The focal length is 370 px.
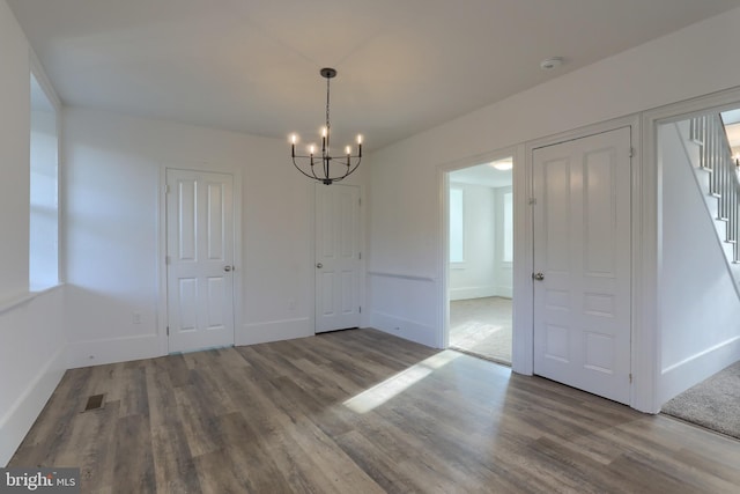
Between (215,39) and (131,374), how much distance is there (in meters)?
3.14

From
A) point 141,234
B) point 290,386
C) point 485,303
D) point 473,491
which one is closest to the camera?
point 473,491

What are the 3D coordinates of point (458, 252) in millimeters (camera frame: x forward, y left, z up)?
(8359, -2022, -132)

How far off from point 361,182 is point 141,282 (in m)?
3.16

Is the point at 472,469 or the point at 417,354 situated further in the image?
the point at 417,354

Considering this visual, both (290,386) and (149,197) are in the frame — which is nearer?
(290,386)

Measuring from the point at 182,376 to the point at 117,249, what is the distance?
1608 millimetres

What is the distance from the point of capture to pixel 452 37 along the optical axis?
8.34ft

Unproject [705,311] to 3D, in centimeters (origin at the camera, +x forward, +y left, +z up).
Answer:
(326, -299, -58)

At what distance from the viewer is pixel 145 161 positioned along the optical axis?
4.13 meters

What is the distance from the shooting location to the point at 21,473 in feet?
6.45

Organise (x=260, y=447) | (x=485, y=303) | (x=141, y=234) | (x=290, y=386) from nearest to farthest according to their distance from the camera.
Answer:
(x=260, y=447), (x=290, y=386), (x=141, y=234), (x=485, y=303)

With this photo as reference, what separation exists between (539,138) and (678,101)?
3.31 ft

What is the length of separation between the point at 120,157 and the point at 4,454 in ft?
9.83

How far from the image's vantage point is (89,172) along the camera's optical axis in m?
3.86

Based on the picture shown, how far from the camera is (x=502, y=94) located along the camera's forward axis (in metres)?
3.48

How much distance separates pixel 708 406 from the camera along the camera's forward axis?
2.73m

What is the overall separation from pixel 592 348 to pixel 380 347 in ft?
7.50

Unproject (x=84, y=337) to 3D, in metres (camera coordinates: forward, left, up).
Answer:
(3.83, 2.98, -0.94)

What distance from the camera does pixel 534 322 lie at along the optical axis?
3.42 m

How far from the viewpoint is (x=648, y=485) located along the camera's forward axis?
189 cm

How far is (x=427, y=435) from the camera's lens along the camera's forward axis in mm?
2391

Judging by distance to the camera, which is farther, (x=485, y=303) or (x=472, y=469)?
(x=485, y=303)
